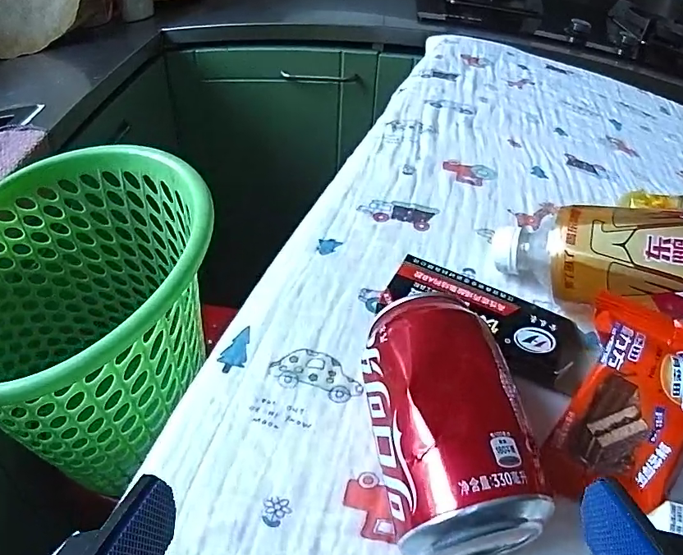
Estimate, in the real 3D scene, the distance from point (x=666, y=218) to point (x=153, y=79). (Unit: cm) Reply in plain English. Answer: A straight line from point (x=666, y=218) to point (x=153, y=79) would be 80.4 centimetres long.
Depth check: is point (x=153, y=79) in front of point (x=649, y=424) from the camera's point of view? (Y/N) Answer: N.
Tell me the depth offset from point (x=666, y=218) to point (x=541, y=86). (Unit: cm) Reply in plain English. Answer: Measured from the camera, point (x=541, y=86) sits behind point (x=666, y=218) by 33.0 centimetres.
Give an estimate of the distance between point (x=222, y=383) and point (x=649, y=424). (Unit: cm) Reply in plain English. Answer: distance from point (x=222, y=383) to point (x=649, y=424) is roughly 21.9 centimetres
